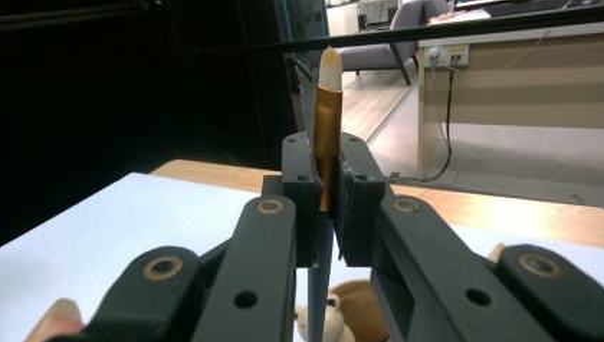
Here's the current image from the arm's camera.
Q: i need the depth for the cup at (365, 301)
I need it in mm.
A: Roughly 232 mm.
Q: Guess how far the point at (591, 127) is from the lens. I need it in mm.
A: 1206 mm.
Q: Is the distance from the camera to the point at (69, 17) smaller than the distance from the camera to the point at (596, 210)?
A: no
Q: What's the camera depth reading for the point at (279, 226) in mm?
A: Maybe 69 mm.
Q: Which is closest to the camera between the point at (360, 58) and the point at (107, 105)?
A: It's the point at (107, 105).
Q: Give an estimate of the distance between the point at (279, 226) and the cup at (365, 301). I need it in mm.
A: About 191 mm apart.
Q: Where along the depth axis is the point at (295, 26), counting from the camera in mm?
A: Approximately 1592 mm.
